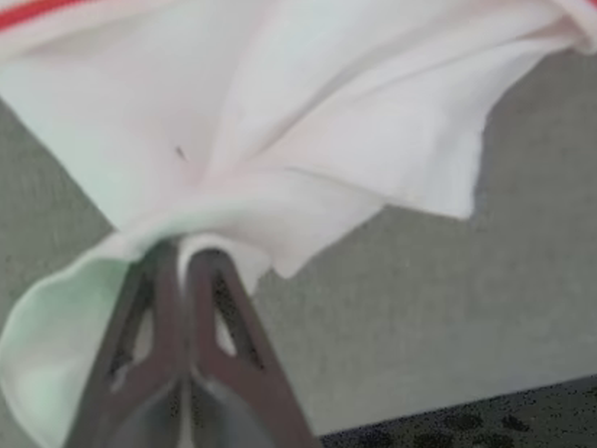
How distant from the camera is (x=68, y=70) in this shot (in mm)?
129

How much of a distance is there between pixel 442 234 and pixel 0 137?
11.0cm

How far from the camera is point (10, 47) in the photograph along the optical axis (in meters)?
0.125

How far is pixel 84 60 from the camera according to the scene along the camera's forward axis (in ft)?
0.426

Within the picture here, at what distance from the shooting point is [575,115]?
187 mm

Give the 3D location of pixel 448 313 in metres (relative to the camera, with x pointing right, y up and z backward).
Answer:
(0.039, -0.023, -0.200)

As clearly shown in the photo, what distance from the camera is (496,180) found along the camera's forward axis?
186 mm

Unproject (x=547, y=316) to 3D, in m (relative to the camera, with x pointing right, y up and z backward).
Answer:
(0.066, -0.024, -0.208)

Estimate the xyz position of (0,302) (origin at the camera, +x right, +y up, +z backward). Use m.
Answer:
(-0.069, -0.018, -0.161)

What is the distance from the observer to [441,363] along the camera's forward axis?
0.206 metres

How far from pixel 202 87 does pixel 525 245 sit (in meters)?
0.104

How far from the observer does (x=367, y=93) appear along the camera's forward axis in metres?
0.138

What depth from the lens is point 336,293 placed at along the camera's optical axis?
0.188m

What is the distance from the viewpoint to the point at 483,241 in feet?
0.634
